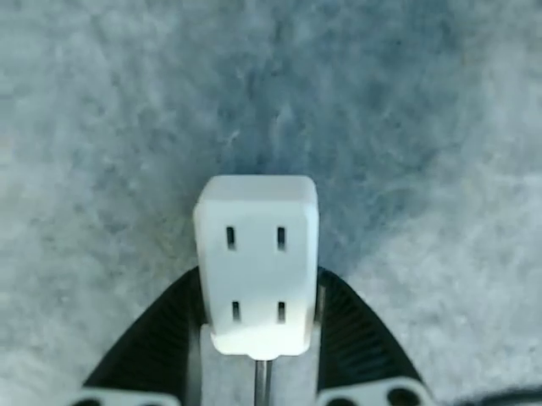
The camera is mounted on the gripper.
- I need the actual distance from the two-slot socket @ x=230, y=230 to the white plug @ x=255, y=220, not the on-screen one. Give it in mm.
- 8 mm
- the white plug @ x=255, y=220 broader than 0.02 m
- Yes
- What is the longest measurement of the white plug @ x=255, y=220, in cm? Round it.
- 5 cm
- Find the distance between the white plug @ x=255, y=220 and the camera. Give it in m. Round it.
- 0.09 m
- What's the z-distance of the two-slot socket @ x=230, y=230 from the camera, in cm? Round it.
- 9 cm
